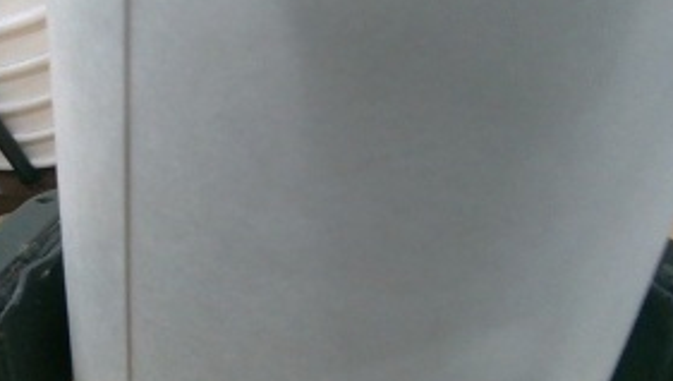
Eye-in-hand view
Operator: Work out how far the spot at pixel (537, 334) is from the camera's viewpoint.
Robot: 58mm or so.
Operator: Please report the distance between the lens and the spot at pixel (667, 298).
Robot: 74mm.
Operator: What's the distance to the spot at pixel (355, 202) from the camera position?
Robot: The spot at pixel (355, 202) sits about 49mm away.
Operator: I'm wondering how far the spot at pixel (111, 94) is from the spot at pixel (17, 248).
Robot: I get 37mm.
Operator: Which sits in front relative to the camera, the spot at pixel (111, 94) or the spot at pixel (8, 144)?
Robot: That's the spot at pixel (111, 94).
